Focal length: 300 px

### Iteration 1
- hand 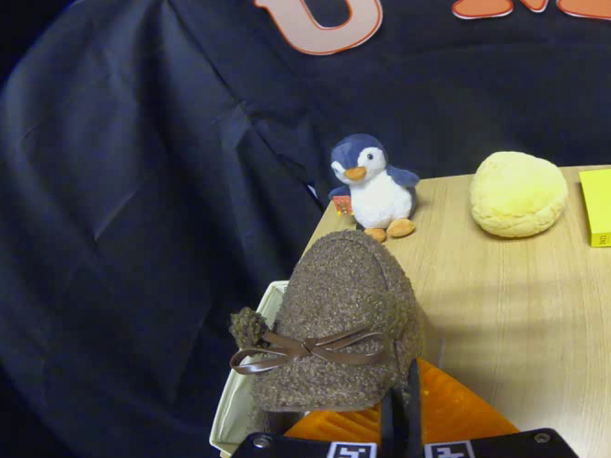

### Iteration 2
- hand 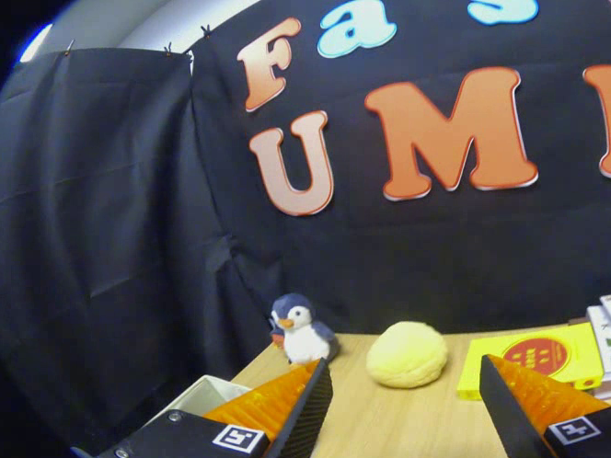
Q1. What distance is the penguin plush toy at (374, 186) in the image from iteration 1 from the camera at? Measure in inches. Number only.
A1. 21.2

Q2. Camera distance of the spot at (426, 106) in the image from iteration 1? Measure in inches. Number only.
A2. 24.0

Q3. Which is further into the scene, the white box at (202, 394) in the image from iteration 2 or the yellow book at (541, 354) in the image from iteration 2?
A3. white box

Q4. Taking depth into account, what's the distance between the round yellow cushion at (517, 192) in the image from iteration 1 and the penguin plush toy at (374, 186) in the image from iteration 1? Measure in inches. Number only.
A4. 10.1

